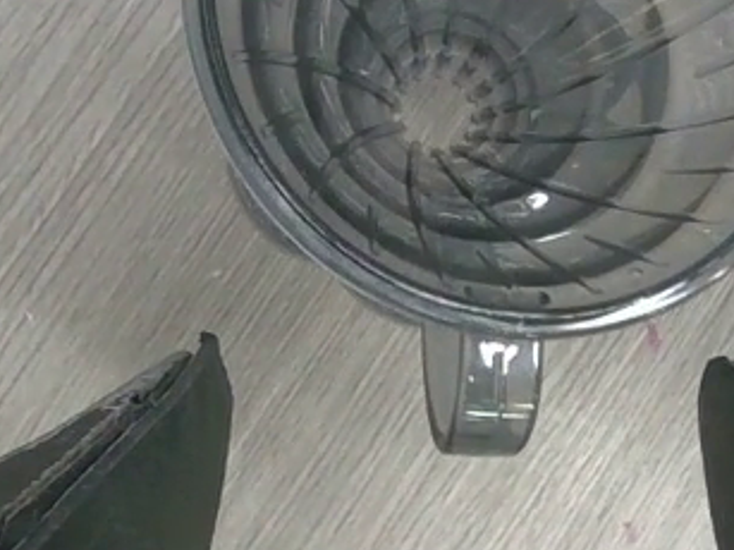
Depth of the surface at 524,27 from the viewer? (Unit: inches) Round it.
8
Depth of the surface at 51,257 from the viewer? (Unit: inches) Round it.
12
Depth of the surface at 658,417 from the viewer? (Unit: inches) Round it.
12
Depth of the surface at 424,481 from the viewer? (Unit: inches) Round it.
12
